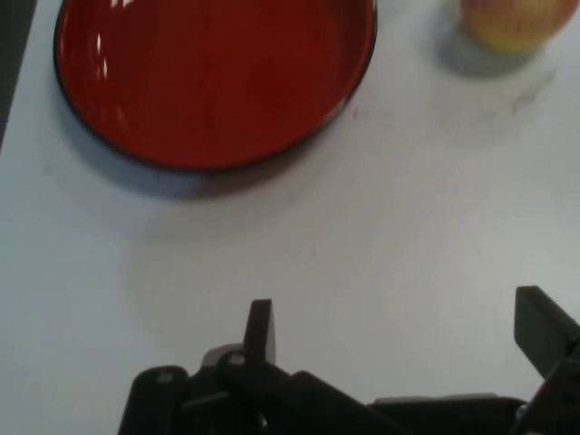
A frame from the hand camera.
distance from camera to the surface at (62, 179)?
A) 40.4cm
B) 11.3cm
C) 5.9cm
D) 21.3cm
A)

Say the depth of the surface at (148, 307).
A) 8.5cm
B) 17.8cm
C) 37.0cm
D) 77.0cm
C)

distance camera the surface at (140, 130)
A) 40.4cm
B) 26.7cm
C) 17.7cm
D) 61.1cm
A)

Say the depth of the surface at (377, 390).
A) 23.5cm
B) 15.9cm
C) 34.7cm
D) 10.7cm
C)

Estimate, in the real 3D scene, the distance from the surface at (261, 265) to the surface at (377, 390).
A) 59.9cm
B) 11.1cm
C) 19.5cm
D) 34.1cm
B)

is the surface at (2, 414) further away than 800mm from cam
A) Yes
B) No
B)

